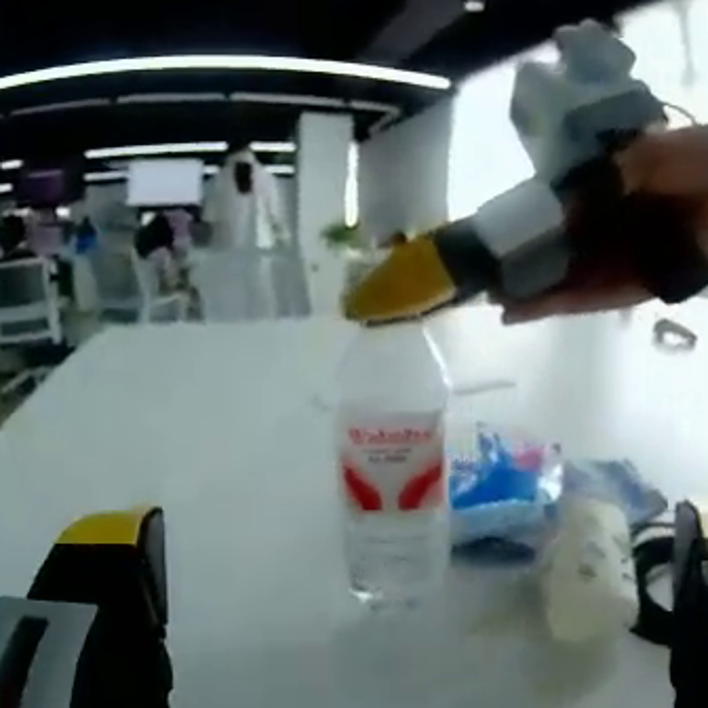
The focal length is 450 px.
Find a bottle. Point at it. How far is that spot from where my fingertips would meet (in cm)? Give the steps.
Where the fingertips would meet: at (398, 492), depth: about 12.4 cm
Bottle: at (395, 382), depth: about 18.4 cm
Ahead = object depth - fingertip depth = 18.4 - 12.4 = 6.0 cm
Right of the fingertips: about -0.2 cm
Down from the fingertips: about -2.4 cm
Straight-line distance = sqrt(ahead^2 + right^2 + down^2) = sqrt(6.0^2 + (-0.2)^2 + (-2.4)^2) = 6.5 cm
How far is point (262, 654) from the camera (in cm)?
19.1
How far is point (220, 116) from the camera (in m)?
5.143
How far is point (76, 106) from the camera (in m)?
3.677
